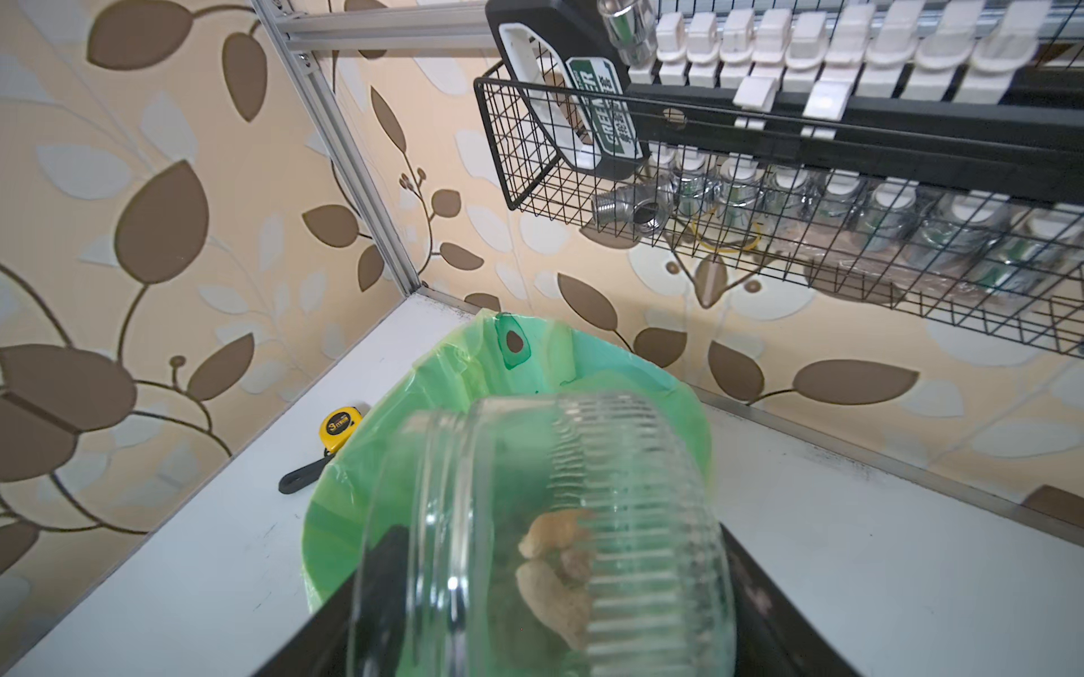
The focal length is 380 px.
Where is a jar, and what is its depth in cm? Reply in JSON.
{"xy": [886, 219], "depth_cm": 18.9}
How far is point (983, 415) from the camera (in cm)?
37.8
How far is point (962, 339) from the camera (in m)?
0.355
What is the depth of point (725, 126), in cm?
18.2
